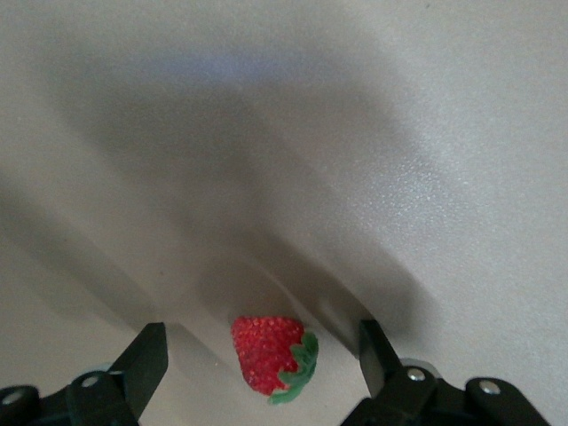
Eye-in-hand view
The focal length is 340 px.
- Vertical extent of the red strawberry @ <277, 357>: 19 millimeters
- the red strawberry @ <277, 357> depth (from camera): 127 millimeters
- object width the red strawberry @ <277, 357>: 29 millimeters
